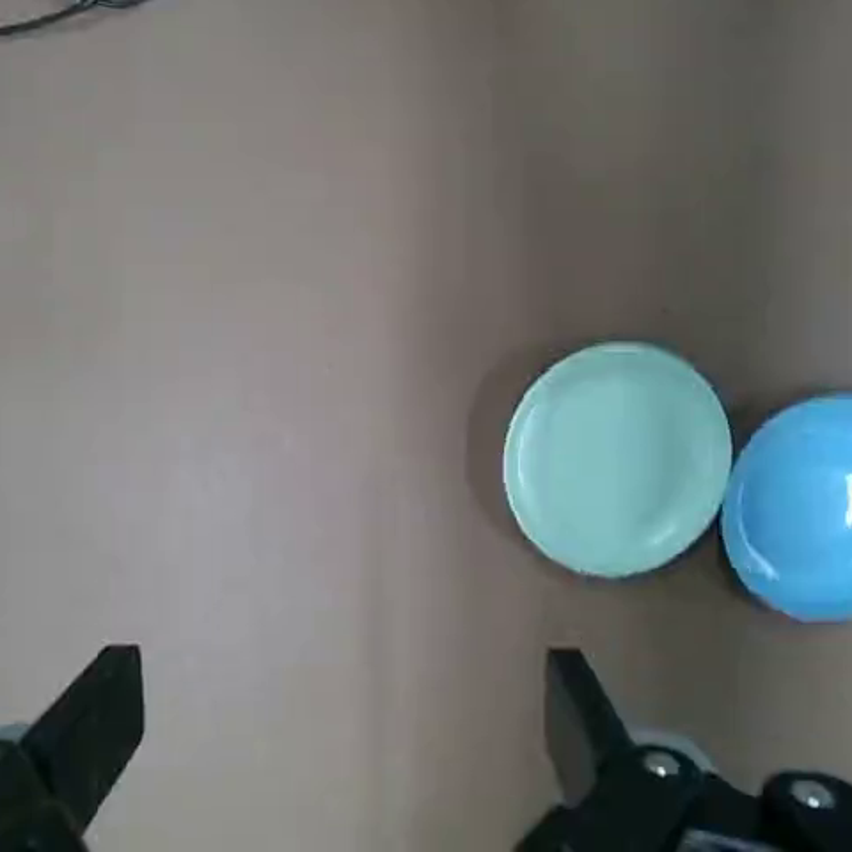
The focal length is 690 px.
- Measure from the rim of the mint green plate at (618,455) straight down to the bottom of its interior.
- Approximately 1.4 cm.
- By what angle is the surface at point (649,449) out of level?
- Approximately 2°.
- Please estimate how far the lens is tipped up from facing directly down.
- Approximately 8°.
